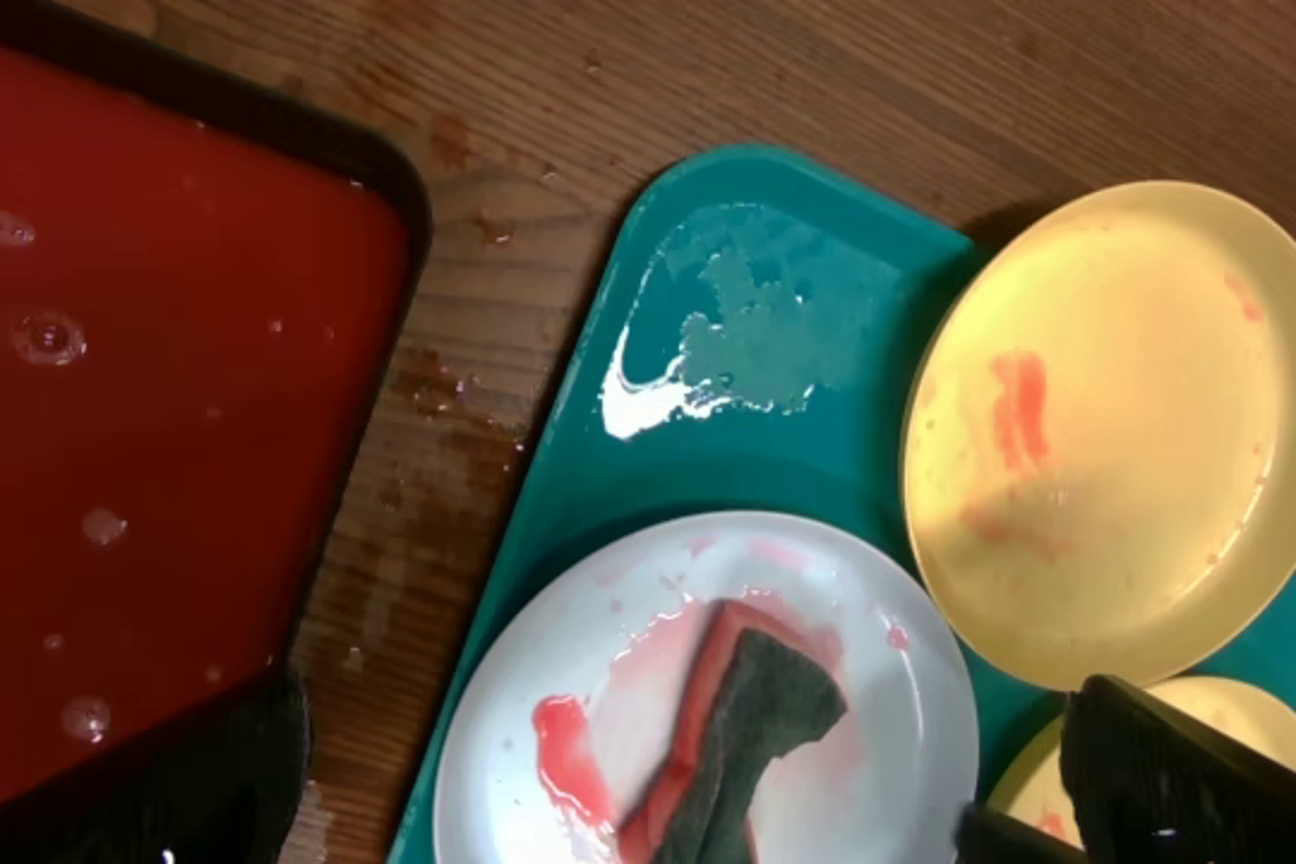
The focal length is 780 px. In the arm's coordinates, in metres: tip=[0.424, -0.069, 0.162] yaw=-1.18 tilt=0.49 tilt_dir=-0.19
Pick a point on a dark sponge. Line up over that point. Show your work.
Dark sponge: at (745, 735)
Going straight down, the gripper lands at: (543, 510)
Gap right in the image ≈ 0.060 m
Gap up in the image ≈ -0.070 m
Image right, in the arm's axes = (cos(yaw), sin(yaw)) = (cos(-1.18), sin(-1.18)) = (0.381, -0.925)
Image up, in the arm's axes = (-sin(yaw), cos(yaw)) = (0.925, 0.381)
Move = gap right * image right + gap up * image up = 0.060 * (0.381, -0.925) + (-0.070) * (0.925, 0.381) = (-0.042, -0.082) m
Goal = tip + move = (0.424, -0.069) + (-0.042, -0.082) = (0.382, -0.151) m
Length of the move = sqrt((-0.042)^2 + (-0.082)^2) = 0.092 m
Lined up to begin with (within 0.02 m)? 0.092 >= 0.02, so no
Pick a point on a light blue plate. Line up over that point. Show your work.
Light blue plate: at (615, 649)
Going straight down, the gripper lands at: (543, 510)
Gap right in the image ≈ 0.024 m
Gap up in the image ≈ -0.048 m
Image right, in the arm's axes = (cos(yaw), sin(yaw)) = (cos(-1.18), sin(-1.18)) = (0.381, -0.925)
Image up, in the arm's axes = (-sin(yaw), cos(yaw)) = (0.925, 0.381)
Move = gap right * image right + gap up * image up = 0.024 * (0.381, -0.925) + (-0.048) * (0.925, 0.381) = (-0.035, -0.040) m
Goal = tip + move = (0.424, -0.069) + (-0.035, -0.040) = (0.389, -0.109) m
Length of the move = sqrt((-0.035)^2 + (-0.040)^2) = 0.053 m
Lined up to begin with (within 0.02 m)? 0.053 >= 0.02, so no
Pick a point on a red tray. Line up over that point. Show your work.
Red tray: at (114, 361)
Going straight down, the gripper lands at: (543, 510)
Gap right in the image ≈ -0.121 m
Gap up in the image ≈ 0.045 m
Image right, in the arm's axes = (cos(yaw), sin(yaw)) = (cos(-1.18), sin(-1.18)) = (0.381, -0.925)
Image up, in the arm's axes = (-sin(yaw), cos(yaw)) = (0.925, 0.381)
Move = gap right * image right + gap up * image up = -0.121 * (0.381, -0.925) + 0.045 * (0.925, 0.381) = (-0.004, 0.129) m
Goal = tip + move = (0.424, -0.069) + (-0.004, 0.129) = (0.420, 0.060) m
Length of the move = sqrt((-0.004)^2 + 0.129^2) = 0.129 m
Lined up to begin with (within 0.02 m)? 0.129 >= 0.02, so no
